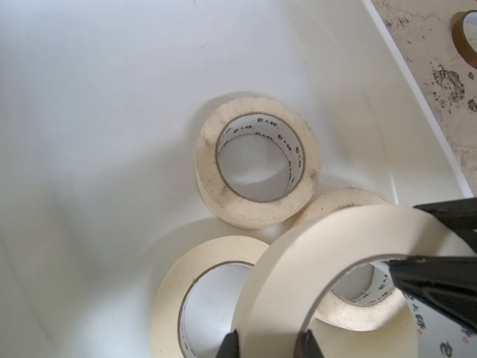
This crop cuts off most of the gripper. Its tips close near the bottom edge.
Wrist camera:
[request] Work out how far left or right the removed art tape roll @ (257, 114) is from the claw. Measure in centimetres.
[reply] 1.3cm to the left
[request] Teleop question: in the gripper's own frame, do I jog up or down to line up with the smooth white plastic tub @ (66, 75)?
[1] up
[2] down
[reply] [1]
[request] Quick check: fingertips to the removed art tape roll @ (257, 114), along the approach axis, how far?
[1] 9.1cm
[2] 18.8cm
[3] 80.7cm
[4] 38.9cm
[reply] [2]
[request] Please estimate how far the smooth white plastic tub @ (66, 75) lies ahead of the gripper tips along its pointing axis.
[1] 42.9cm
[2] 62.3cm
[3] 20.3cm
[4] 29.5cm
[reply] [3]
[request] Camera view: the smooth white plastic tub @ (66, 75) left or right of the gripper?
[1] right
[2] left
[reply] [2]
